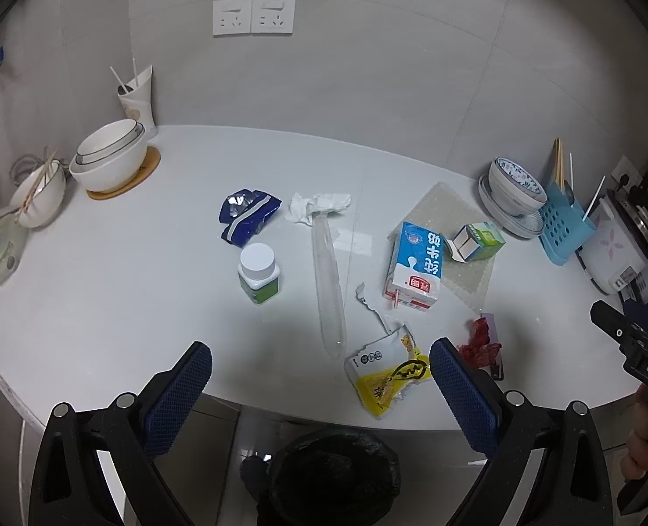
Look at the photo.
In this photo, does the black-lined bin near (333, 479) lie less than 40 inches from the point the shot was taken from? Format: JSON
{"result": true}

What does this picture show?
Two open gripper jaws with dark blue pads face a curved white counter scattered with wrappers, small boxes, a bottle and dishes.

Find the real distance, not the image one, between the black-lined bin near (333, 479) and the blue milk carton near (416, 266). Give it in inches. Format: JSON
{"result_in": 26.6}

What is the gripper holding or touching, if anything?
Nothing; its jaws are empty

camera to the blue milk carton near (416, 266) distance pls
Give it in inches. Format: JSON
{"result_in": 13.0}

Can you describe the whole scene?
A curved white counter stands against a grey tiled wall, with stacked bowls on both sides and a light blue basket of utensils on the right. Crumpled wrappers, a tissue, a white-capped bottle, a long clear plastic sleeve and small boxes are spread across the middle. Below the counter's front edge is a bin with a black liner, and open black gripper jaws with blue pads reach in from the bottom.

